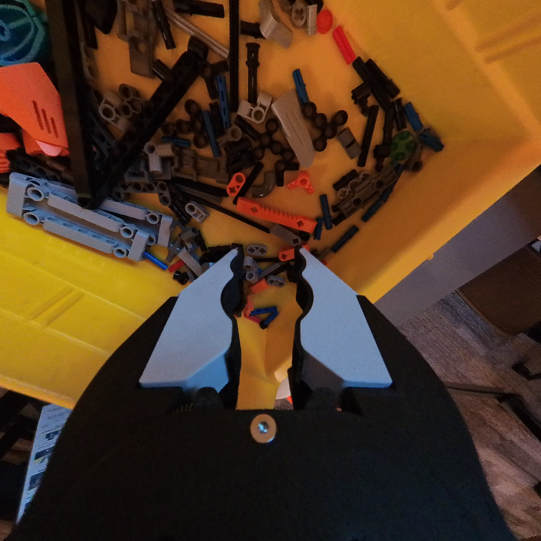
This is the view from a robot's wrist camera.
State how much farther from the camera the surface at (x=127, y=135) is than the surface at (x=395, y=332).
a: 3.9 inches b: 0.9 inches c: 1.8 inches d: 8.3 inches
c

How far back from the lens is the yellow bin at (x=439, y=73)?
a: 7.1 inches b: 3.9 inches
b

How far away does the surface at (x=371, y=70) sit from the point where this was shot?
a: 3.0 inches b: 7.1 inches c: 4.7 inches
c

Guess how far the surface at (x=71, y=278) is from the lens.
a: 11.4 inches b: 5.3 inches
b

From the surface at (x=84, y=74), how far is the yellow bin at (x=439, y=73)?
a: 12.8 inches b: 47.5 inches c: 6.7 inches d: 24.7 inches
c

If I drew a straight line from the surface at (x=127, y=135) to the surface at (x=395, y=332), how long would it be?
a: 11.6 inches b: 6.3 inches
b

If I'm looking through this camera, how far away is the surface at (x=479, y=328)?
a: 96.9 inches b: 44.5 inches
b

depth of the surface at (x=206, y=150)
a: 3.3 inches b: 15.3 inches c: 9.2 inches d: 5.5 inches
d

